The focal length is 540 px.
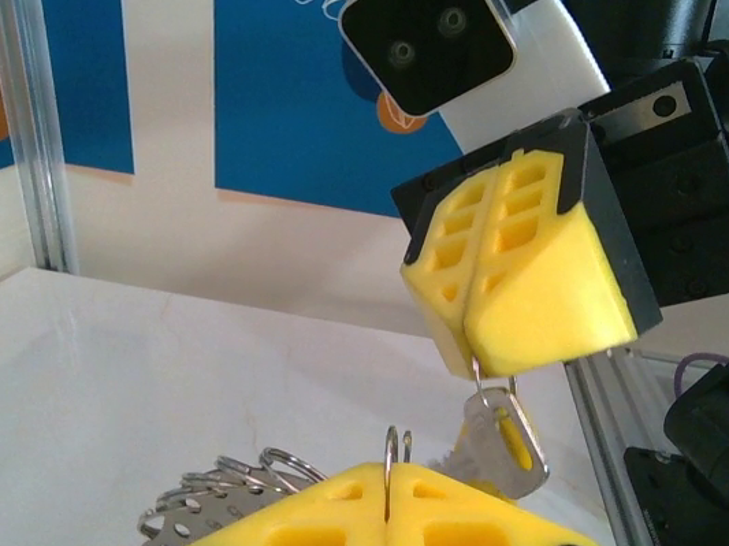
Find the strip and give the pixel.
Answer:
[196,512]

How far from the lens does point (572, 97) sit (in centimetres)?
16.7

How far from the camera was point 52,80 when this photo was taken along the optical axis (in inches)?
26.97

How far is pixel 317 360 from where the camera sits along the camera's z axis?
0.60 metres

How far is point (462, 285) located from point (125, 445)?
43.0cm

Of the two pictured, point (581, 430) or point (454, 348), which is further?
point (581, 430)

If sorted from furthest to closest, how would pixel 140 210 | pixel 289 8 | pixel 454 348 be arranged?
pixel 140 210 → pixel 289 8 → pixel 454 348

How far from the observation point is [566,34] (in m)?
0.16

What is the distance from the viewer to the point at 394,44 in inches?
6.42

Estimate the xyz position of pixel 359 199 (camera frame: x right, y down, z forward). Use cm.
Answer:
(-0.6, -9.2, 68.3)

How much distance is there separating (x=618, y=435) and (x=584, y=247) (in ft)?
1.66

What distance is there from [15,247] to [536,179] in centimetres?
76.7

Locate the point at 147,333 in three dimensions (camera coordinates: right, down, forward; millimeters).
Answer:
(-246, 69, 614)

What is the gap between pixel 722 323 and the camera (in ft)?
2.18

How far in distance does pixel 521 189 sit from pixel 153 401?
0.47 metres

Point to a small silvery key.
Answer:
(482, 444)

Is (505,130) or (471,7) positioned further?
(505,130)

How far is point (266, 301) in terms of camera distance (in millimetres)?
764

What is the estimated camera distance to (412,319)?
73.9 cm
